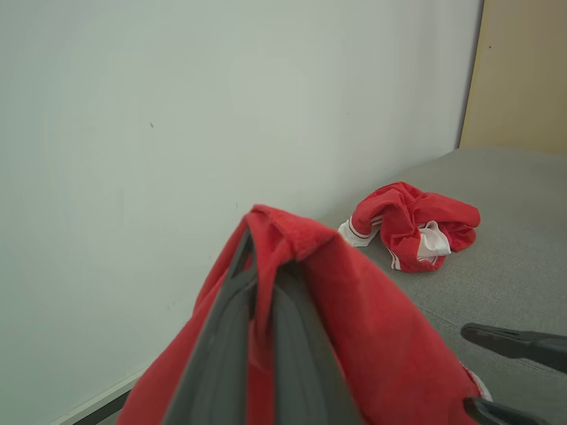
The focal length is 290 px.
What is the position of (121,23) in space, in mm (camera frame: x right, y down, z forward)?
(-256, -302, 433)

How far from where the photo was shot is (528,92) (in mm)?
1045

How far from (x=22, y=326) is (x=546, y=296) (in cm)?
84.3

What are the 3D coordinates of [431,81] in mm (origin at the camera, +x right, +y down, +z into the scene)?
(575, -511, 1156)

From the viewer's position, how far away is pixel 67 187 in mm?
436

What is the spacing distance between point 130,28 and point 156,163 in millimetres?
222

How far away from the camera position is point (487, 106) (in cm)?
117.6

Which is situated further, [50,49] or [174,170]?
[174,170]

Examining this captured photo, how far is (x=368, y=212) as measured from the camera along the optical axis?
51.7 cm

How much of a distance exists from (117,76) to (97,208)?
22.6cm

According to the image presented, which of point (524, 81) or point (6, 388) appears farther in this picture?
point (524, 81)

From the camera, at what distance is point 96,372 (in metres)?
0.538

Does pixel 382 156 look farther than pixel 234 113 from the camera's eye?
Yes

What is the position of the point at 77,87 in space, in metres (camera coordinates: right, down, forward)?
(-0.319, -0.195, 0.415)

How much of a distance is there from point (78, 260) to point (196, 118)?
13.60 inches

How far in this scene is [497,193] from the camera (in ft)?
2.406

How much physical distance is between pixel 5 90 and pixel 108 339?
475mm

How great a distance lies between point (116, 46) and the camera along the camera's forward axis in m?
0.436

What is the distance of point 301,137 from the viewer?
30.26 inches

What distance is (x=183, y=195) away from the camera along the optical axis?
582 mm

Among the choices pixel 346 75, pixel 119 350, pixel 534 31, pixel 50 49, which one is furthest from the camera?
pixel 534 31

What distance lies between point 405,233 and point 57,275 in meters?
0.604

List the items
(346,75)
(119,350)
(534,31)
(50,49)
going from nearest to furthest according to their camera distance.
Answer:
(50,49) < (119,350) < (346,75) < (534,31)
